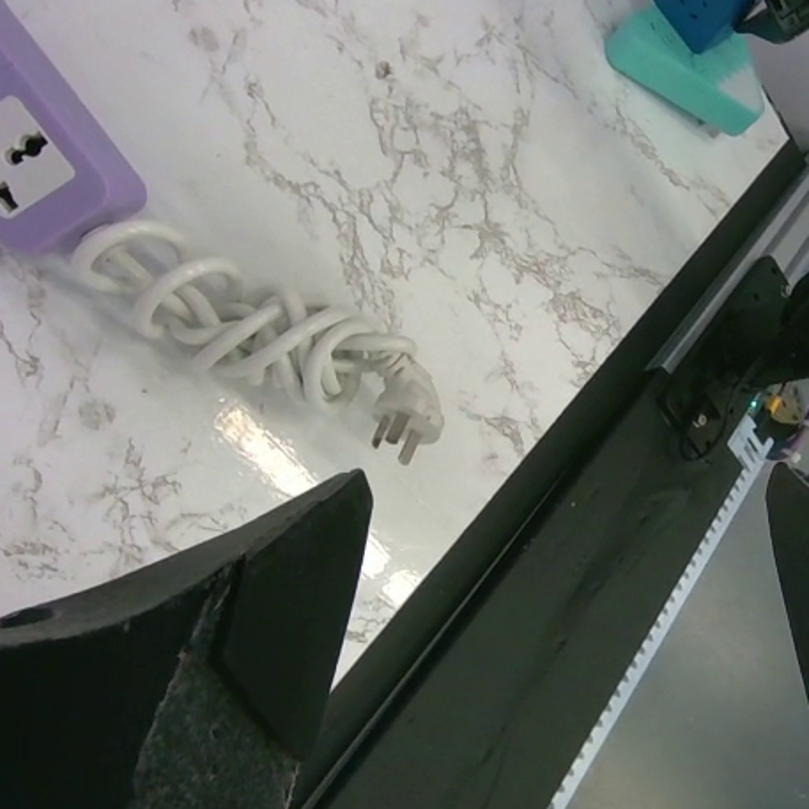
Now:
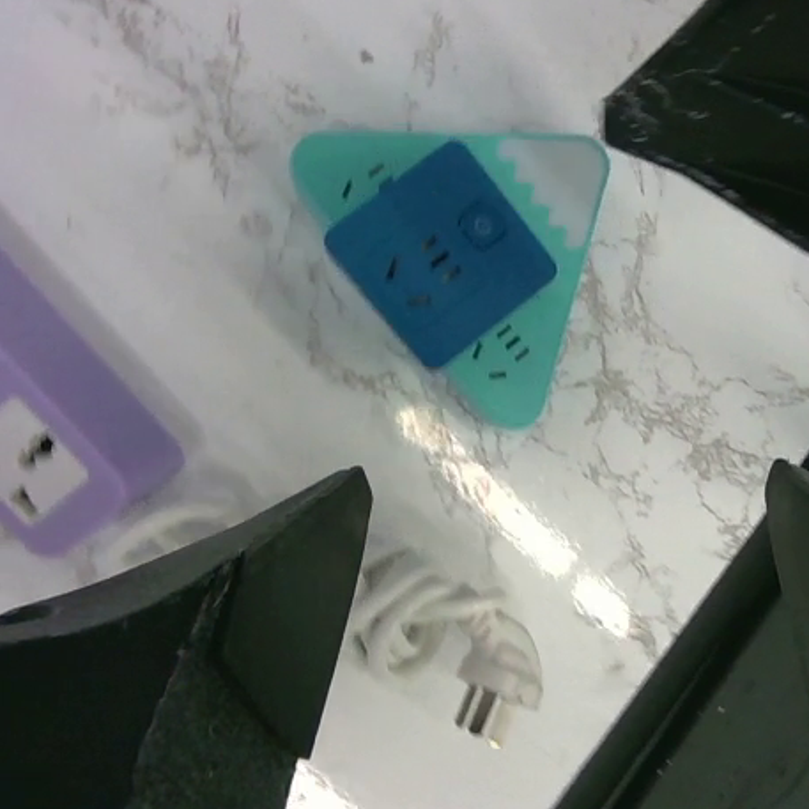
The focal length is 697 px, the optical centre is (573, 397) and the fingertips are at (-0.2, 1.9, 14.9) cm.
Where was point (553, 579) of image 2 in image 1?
[442, 376]
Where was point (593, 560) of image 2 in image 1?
[475, 367]
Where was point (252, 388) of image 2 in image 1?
[194, 171]
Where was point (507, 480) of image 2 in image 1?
[406, 290]
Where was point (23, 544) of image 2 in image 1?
out of view
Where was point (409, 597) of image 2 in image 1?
[343, 326]
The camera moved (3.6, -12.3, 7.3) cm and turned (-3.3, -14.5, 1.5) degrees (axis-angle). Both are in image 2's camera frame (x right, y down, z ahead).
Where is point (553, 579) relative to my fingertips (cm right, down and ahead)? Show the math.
In image 1: (442, 376)
Lens distortion: small
Without the rotation = (442, 376) rotated by (3.3, 14.5, -1.5) degrees = (619, 337)
Shift in y = 337 - 579 = -242 px
Pixels from centre = 337 - 397 = -60 px
Depth = (focal length * move down - pixels from centre * move ahead) / shift = (697 * (-12.3) - (-60) * 7.3) / (-242) = (-8573.1 - (-438)) / (-242) = -8135.1 / (-242) = 33.6 cm
Right of the camera = (x - centre x) * depth / focal length = (553 - 573) * 33.6 / 697 = -1.0 cm
Down from the camera = (y - centre y) * depth / focal length = (579 - 397) * 33.6 / 697 = 8.8 cm
From the fingertips = (right, down, depth) - fingertips = (-1.0, 8.8, 33.6) - (-0.2, 1.9, 14.9) = (-0.8, 6.9, 18.7) cm
Between the fingers? no
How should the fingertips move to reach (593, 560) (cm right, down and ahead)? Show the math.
In image 1: (475, 367)
Lens distortion: small
Without the rotation = (475, 367) rotated by (3.3, 14.5, -1.5) degrees = (651, 327)
Shift in y = 327 - 560 = -233 px
Pixels from centre = 327 - 397 = -70 px
Depth = (focal length * move down - pixels from centre * move ahead) / shift = (697 * (-12.3) - (-70) * 7.3) / (-233) = (-8573.1 - (-511)) / (-233) = -8062.1 / (-233) = 34.6 cm
Right of the camera = (x - centre x) * depth / focal length = (593 - 573) * 34.6 / 697 = 1.0 cm
Down from the camera = (y - centre y) * depth / focal length = (560 - 397) * 34.6 / 697 = 8.1 cm
From the fingertips = (right, down, depth) - fingertips = (1.0, 8.1, 34.6) - (-0.2, 1.9, 14.9) = (1.2, 6.2, 19.7) cm
Between the fingers? no
